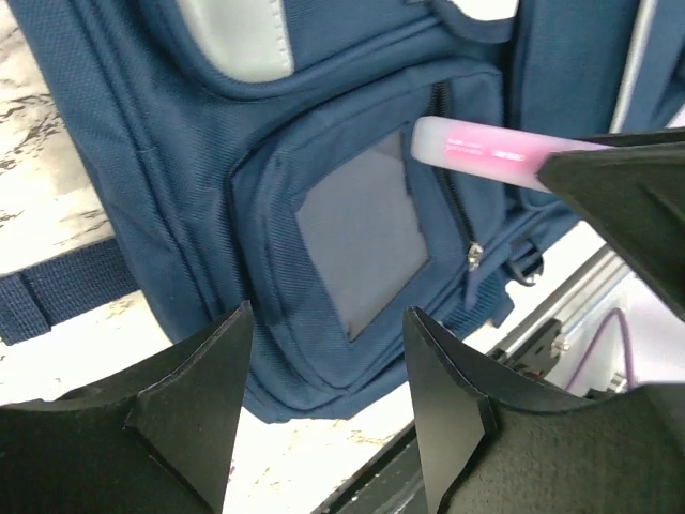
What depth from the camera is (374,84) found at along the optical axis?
0.166 m

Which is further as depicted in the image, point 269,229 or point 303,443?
point 303,443

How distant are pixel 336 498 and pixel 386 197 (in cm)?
26.1

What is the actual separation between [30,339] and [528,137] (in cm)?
22.6

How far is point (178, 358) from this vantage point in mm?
95

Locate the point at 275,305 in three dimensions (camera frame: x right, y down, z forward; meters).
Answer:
(-0.026, 0.016, 0.158)

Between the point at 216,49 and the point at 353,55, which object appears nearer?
the point at 216,49

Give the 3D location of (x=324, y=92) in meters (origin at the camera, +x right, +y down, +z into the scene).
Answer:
(-0.008, -0.061, 0.151)

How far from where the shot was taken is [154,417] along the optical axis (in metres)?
0.072

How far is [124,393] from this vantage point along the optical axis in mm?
74

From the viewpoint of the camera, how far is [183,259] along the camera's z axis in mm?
139

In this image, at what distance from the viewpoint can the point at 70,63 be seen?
0.100 meters

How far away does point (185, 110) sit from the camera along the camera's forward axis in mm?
120

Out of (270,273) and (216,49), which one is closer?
(216,49)

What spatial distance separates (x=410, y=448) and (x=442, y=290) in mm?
200

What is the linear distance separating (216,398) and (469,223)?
174 mm

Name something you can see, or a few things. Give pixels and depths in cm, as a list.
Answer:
- marble table [32,205]: 15.4 cm
- student bag [162,161]: 12.1 cm

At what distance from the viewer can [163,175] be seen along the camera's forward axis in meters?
0.122
